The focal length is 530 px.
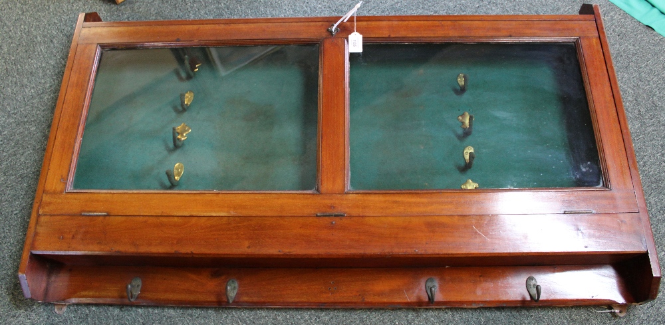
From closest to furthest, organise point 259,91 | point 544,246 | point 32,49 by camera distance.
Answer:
point 544,246, point 259,91, point 32,49

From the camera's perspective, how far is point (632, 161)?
999 millimetres

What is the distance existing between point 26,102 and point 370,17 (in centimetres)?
88

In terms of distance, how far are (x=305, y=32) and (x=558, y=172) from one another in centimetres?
59

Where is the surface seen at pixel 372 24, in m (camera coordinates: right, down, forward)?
(0.09, -0.30, 1.13)

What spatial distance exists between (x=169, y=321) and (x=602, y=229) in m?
0.87

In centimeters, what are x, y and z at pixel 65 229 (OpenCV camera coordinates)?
(-50, 12, 98)

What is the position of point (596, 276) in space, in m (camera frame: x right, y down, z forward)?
(0.52, 0.22, 1.03)

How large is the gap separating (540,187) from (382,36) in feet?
1.45

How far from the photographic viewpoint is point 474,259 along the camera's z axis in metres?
0.99

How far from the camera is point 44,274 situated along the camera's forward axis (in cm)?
104

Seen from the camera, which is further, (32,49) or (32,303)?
(32,49)

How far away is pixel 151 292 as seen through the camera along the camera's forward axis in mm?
1056

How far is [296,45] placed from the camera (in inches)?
44.4

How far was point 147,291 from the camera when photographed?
41.6 inches

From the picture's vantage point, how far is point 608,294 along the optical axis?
1.03 metres

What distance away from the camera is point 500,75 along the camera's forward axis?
3.71 feet

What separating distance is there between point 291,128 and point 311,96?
0.08m

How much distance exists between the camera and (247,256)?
96 centimetres

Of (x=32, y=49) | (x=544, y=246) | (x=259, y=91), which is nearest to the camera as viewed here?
(x=544, y=246)

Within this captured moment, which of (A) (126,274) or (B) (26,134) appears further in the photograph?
(B) (26,134)

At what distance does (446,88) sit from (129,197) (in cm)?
68

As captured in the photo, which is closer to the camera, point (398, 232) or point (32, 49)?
point (398, 232)
